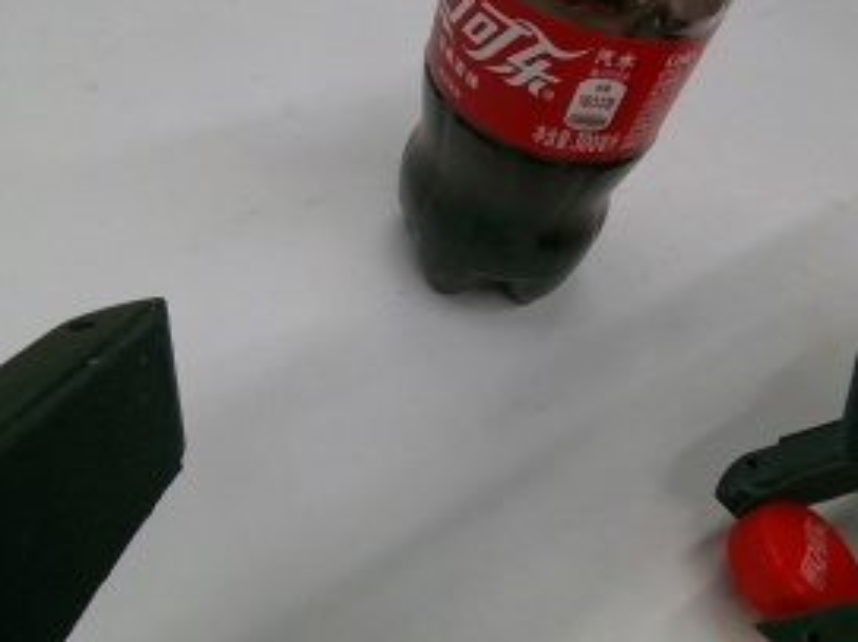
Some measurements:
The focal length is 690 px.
Where would the cap at 793,561 land, top or bottom, once the image is given a quarter-turn clockwise?
Answer: bottom
To crop this photo so the cap at 793,561 is cut out but the cola bottle at 555,93 stays in, which side should be trimmed: left or right?
Answer: right
Discarding the one that sits higher in the picture, which of the cap at 793,561 or the cola bottle at 555,93 is kept?
Answer: the cap
Picture a shutter sliding down over the image from the top. Which gets covered first: the cap at 793,561 or the cola bottle at 555,93?
Answer: the cola bottle
